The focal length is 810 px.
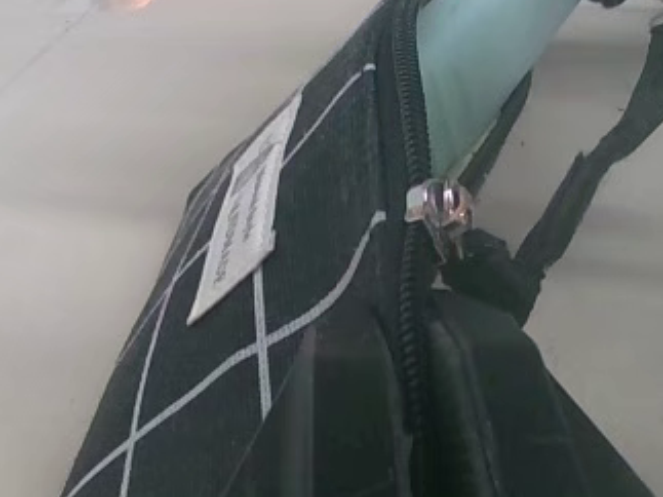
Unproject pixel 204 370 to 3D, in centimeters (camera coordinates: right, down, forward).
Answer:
(-2.3, 2.3, 15.0)

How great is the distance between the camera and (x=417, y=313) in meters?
0.084

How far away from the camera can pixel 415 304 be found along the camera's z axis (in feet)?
0.280

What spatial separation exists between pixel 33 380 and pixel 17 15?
1.177 feet

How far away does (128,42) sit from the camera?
45.7 cm

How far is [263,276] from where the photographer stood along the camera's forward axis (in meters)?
0.150

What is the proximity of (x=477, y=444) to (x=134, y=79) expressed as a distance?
381 mm

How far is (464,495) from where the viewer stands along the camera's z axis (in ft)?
0.207

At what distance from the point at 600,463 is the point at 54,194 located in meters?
0.300

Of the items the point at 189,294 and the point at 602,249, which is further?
the point at 602,249

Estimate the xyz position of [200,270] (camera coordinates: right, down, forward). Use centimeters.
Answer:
(-3.0, 0.5, 18.5)

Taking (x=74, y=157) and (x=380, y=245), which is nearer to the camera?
(x=380, y=245)

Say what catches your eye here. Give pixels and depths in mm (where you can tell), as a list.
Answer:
- black cord [600, 155]
- small white label [243, 202]: 185 mm

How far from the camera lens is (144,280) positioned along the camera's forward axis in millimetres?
273

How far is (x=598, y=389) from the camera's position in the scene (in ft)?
0.669

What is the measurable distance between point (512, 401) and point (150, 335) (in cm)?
13.9

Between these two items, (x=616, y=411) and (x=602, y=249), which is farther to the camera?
(x=602, y=249)

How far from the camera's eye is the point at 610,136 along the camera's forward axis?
301 millimetres
